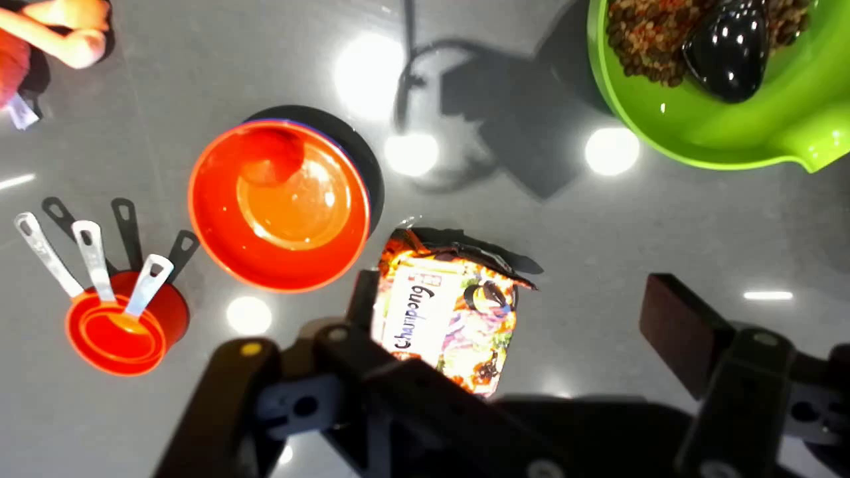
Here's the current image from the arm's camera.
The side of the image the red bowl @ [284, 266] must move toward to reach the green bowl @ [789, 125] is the right.
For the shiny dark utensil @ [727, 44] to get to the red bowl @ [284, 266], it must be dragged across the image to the left.
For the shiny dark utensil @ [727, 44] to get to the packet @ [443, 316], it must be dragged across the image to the left.
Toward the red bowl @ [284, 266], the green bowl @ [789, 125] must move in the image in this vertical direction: down.
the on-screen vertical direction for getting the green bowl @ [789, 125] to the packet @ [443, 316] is down
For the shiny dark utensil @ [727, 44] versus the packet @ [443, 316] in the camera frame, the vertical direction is up.
